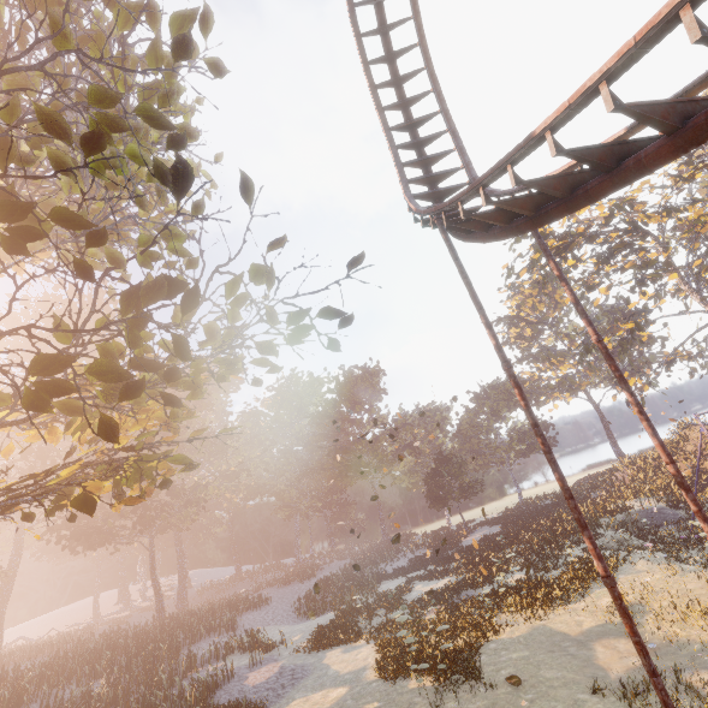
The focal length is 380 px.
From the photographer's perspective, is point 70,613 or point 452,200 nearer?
point 452,200

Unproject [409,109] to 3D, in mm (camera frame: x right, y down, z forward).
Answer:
(2063, -9021, 14028)

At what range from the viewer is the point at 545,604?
16.3 metres

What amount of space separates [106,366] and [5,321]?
52542 millimetres

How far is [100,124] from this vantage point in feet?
13.3

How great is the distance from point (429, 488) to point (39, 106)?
4655 centimetres

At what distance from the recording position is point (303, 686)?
16.6 meters

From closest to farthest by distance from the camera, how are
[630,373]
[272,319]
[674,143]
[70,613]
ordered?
[674,143], [272,319], [630,373], [70,613]

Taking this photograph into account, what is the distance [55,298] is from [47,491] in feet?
158

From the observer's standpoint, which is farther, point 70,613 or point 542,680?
point 70,613

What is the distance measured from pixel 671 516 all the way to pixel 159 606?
47.7m

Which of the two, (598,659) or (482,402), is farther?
(482,402)

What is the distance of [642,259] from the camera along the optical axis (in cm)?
3131

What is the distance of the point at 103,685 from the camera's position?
2356cm

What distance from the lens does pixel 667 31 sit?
12.7ft

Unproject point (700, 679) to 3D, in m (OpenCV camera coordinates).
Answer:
(8.77, 8.23, 9.60)

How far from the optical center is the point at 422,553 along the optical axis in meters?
38.4

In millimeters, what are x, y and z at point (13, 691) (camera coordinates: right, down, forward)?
(-18624, 18520, 21915)

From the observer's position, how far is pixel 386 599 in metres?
26.4

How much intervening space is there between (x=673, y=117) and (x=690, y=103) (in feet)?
1.43

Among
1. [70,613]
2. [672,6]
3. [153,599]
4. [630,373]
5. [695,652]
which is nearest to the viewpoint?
[672,6]

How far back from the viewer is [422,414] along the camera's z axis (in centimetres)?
1525

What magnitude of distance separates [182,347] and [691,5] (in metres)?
7.17
